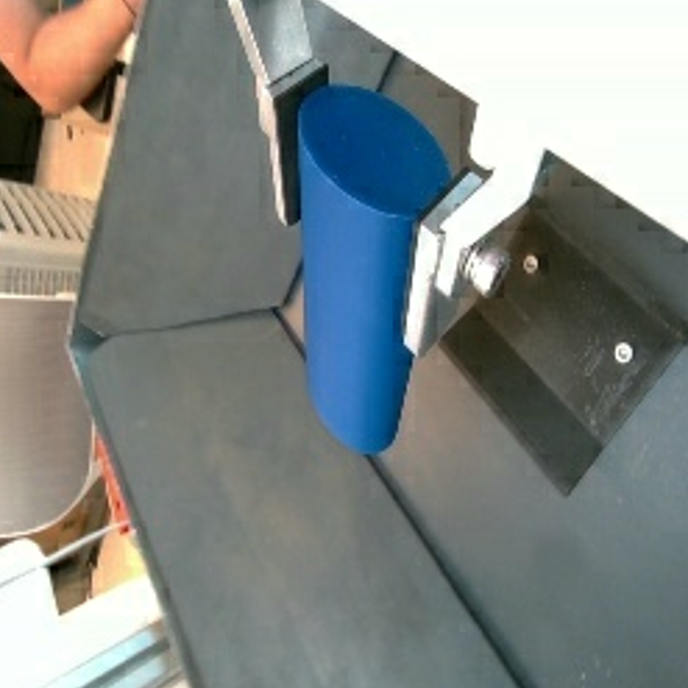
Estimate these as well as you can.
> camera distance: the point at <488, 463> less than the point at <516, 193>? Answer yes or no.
no
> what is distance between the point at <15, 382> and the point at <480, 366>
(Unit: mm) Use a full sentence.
The actual distance between the point at <15, 382> and the point at <480, 366> is close to 1177 millimetres.
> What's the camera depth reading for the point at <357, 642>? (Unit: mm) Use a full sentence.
The point at <357, 642> is at a depth of 353 millimetres.
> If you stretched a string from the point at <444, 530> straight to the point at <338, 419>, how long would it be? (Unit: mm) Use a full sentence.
As the crow flies, the point at <444, 530> to the point at <338, 419> is 236 millimetres.
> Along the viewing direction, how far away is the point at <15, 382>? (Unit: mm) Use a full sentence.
The point at <15, 382> appears at a camera distance of 1061 millimetres.
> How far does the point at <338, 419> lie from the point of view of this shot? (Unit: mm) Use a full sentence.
From where the picture was taken, the point at <338, 419> is about 184 millimetres away.
